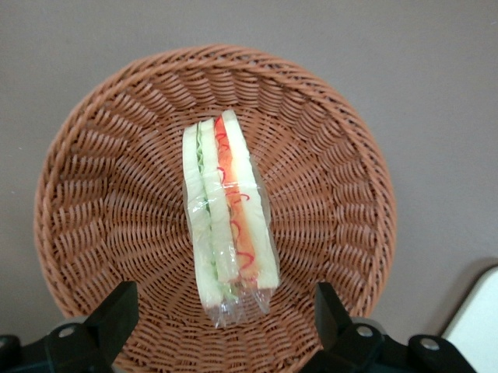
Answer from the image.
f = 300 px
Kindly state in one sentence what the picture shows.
The picture shows a wrapped sandwich resting in a round woven basket, viewed from above a black gripper.
how much further forward from the jaw tips to the sandwich located at 227,217
Reply in plain English.
Roughly 30 mm ahead of the tips.
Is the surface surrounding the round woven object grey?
Yes, it is grey.
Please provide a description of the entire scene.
A sandwich in clear wrapping lies inside a round, brown woven basket on a plain grey surface. The black jaws of a gripper extend into view at the bottom of the image. Part of a white object is visible at the lower right edge.
Across and up/down, how far is the sandwich located at 227,217 from where the TCP is pointing? Reply in plain English.
2 mm left and 31 mm up, then it's aligned.
